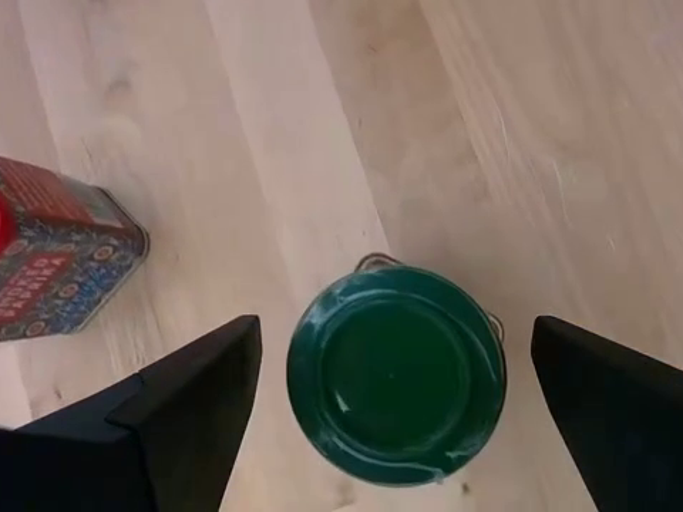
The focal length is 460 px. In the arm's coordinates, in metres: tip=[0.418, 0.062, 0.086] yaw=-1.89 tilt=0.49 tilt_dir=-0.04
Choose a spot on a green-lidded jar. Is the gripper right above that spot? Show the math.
Green-lidded jar: at (396, 376)
Where the gripper would land: (400, 340)
Gap right in the image ≈ 0.001 m
Gap up in the image ≈ -0.006 m
Image right, in the arm's axes = (cos(yaw), sin(yaw)) = (cos(-1.89), sin(-1.89)) = (-0.314, -0.949)
Image up, in the arm's axes = (-sin(yaw), cos(yaw)) = (0.949, -0.314)
Move = gap right · image right + gap up · image up = 0.001 · (-0.314, -0.949) + (-0.006) · (0.949, -0.314) = (-0.006, 0.001) m
Goal = tip + move = (0.418, 0.062) + (-0.006, 0.001) = (0.412, 0.063) m
Length of the move = √((-0.006)² + 0.001²) = 0.006 m
Lined up (within 0.02 m)? 0.006 < 0.02, so yes
